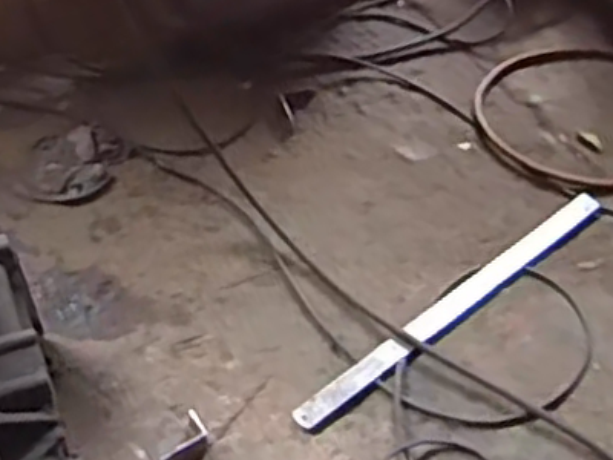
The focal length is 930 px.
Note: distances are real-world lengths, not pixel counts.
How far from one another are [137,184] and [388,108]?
0.40 meters

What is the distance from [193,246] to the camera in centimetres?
123.4

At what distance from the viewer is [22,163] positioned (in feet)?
4.29

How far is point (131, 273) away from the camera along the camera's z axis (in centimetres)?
120.5

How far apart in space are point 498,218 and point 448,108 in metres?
0.21

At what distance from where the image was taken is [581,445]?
109.1cm

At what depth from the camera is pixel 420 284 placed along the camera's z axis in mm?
1212

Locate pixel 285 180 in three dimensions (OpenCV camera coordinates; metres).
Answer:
(-0.033, -0.069, 1.302)

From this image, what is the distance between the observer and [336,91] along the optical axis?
144.7cm

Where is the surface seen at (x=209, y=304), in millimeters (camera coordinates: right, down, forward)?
(-127, 95, 1183)

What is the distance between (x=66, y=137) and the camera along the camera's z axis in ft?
4.38

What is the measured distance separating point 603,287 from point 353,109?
1.440ft

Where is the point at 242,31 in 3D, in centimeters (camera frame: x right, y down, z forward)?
(-9.9, -29.7, 139.5)

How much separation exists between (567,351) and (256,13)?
0.65 metres

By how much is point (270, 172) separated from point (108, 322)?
315 millimetres

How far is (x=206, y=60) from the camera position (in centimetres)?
140.8

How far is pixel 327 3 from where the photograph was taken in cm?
146.4
